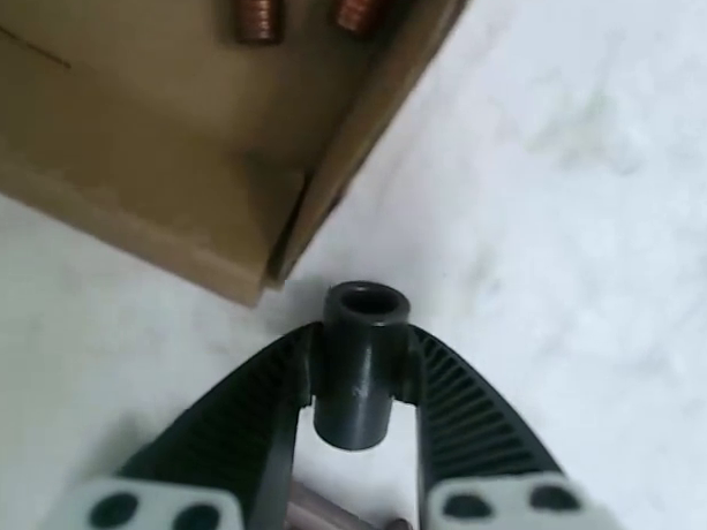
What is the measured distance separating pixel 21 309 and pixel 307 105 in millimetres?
85

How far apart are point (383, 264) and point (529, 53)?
0.052 m

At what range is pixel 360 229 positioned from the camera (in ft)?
0.372

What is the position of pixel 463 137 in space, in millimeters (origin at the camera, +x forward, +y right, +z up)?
(103, 22, 26)

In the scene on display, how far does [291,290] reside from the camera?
0.121 m

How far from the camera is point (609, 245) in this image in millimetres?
112

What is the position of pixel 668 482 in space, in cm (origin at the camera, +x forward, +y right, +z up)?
(14.3, 8.8, -6.1)

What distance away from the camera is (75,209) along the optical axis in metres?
0.071

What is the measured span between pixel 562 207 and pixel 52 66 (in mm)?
103

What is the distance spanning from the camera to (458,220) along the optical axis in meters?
0.111

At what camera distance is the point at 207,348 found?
0.424 ft

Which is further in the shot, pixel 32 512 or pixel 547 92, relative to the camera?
pixel 32 512

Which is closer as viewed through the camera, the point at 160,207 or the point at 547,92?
the point at 160,207

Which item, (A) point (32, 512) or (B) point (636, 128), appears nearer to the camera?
(B) point (636, 128)

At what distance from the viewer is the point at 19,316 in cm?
12.7

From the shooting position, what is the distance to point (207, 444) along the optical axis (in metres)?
0.088

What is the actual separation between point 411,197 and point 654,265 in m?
0.057

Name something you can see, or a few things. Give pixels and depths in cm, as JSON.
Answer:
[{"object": "sleeve", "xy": [361, 384], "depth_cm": 11.4}]
